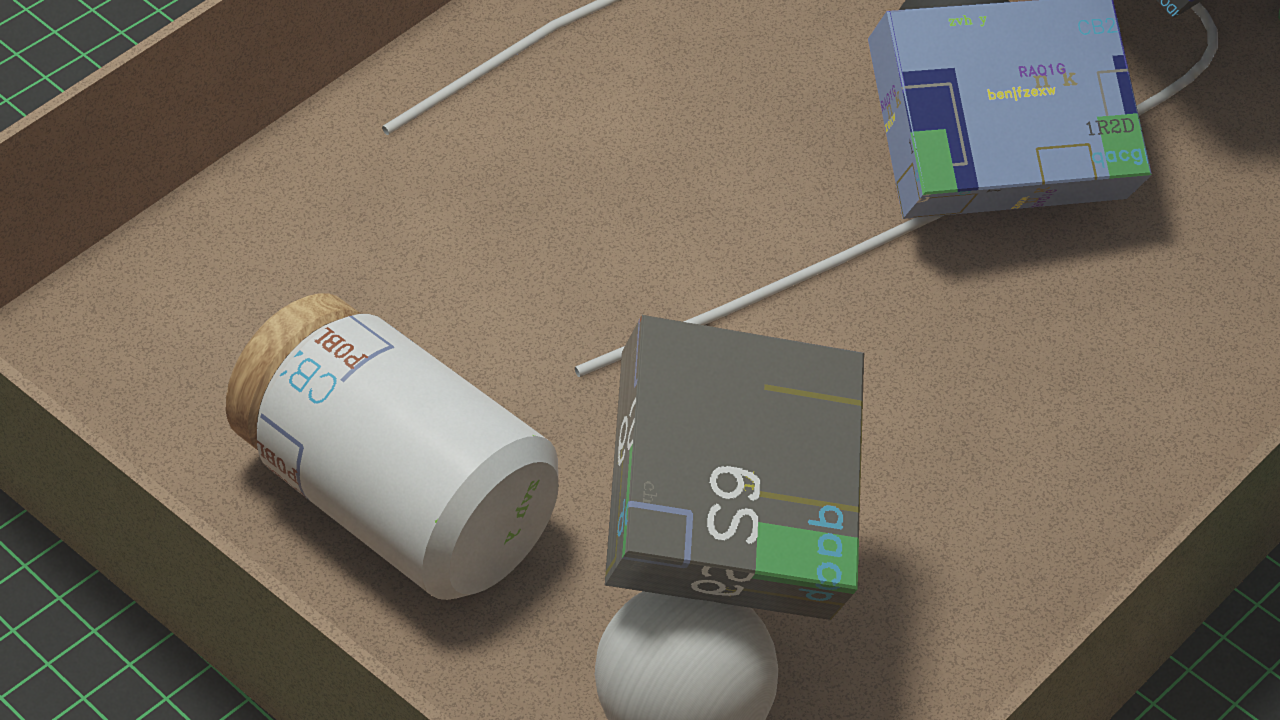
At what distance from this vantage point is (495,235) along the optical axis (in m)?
1.012

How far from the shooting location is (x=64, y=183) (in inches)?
38.37

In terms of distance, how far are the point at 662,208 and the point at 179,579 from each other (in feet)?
0.835

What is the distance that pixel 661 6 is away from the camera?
109.7cm

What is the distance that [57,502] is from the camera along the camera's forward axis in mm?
901

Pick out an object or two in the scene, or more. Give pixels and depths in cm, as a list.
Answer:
- ball (685, 661): 82.2 cm

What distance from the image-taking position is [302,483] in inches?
35.21

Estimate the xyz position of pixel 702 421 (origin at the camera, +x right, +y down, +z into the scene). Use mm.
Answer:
(19, 19, 831)

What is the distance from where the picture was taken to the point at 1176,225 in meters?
1.020

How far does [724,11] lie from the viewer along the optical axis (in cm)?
109.5

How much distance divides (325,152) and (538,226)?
90 mm

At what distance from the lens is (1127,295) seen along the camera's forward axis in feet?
3.268

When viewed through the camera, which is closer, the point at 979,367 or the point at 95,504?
the point at 95,504

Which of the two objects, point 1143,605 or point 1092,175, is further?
point 1092,175

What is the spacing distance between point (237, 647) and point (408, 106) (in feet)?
0.899

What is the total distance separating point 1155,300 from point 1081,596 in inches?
5.49

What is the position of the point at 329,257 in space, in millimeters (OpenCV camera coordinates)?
(-114, -38, 1003)

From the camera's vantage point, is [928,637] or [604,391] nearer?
[928,637]
